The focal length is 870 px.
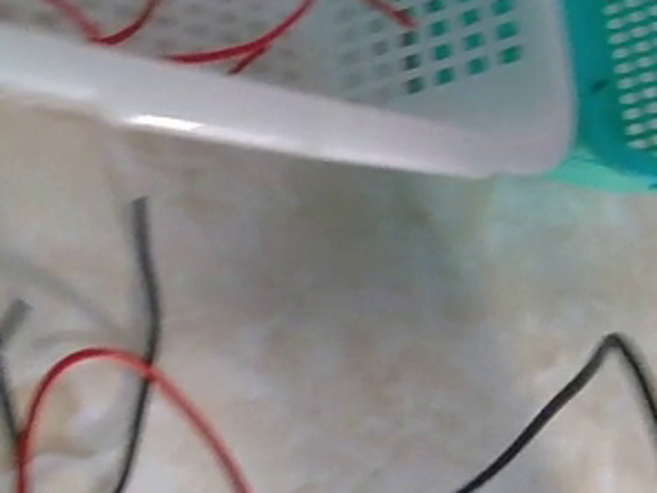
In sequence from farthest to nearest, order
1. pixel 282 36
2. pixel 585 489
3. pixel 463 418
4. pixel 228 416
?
pixel 585 489 → pixel 463 418 → pixel 282 36 → pixel 228 416

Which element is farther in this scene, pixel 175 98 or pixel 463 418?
pixel 463 418

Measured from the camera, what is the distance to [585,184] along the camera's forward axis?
507mm

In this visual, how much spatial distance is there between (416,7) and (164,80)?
7.37 inches

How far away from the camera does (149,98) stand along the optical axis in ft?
0.639

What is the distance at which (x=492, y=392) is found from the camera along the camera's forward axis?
432 millimetres

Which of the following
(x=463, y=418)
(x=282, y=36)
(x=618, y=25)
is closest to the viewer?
(x=282, y=36)

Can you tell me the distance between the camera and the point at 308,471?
1.117 feet

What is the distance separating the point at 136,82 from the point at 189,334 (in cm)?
14.0

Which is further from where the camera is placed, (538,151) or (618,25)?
(618,25)

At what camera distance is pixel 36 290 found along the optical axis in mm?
278

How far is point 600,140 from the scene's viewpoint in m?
0.343

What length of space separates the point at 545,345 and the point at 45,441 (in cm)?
29.0

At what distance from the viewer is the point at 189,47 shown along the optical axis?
33.4 centimetres

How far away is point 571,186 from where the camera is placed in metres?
0.531

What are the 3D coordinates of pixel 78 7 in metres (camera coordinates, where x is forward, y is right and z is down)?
(0.302, -0.088, -0.084)

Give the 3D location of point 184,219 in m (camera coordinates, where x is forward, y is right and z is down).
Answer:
(0.325, -0.054, -0.010)

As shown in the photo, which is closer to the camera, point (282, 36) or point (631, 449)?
point (282, 36)

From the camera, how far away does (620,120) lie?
569 millimetres

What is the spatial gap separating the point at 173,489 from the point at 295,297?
94 mm

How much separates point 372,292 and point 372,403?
0.160 ft

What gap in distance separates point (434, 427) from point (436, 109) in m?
0.145

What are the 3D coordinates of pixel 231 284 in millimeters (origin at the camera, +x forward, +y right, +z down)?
(334, -37, 14)
